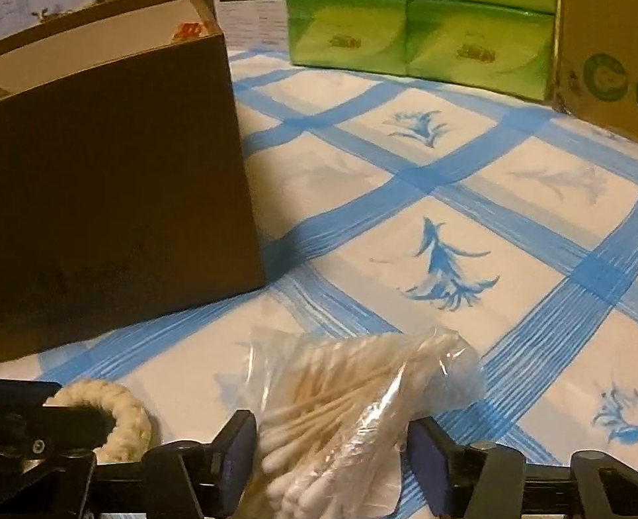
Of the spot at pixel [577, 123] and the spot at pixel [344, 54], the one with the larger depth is the spot at pixel [344, 54].
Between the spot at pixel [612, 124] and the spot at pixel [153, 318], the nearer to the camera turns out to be the spot at pixel [153, 318].
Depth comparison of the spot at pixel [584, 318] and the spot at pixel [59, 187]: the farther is the spot at pixel [584, 318].
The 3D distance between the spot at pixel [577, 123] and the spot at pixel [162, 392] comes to 33.4 centimetres.
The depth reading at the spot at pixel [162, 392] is 18.4 centimetres.
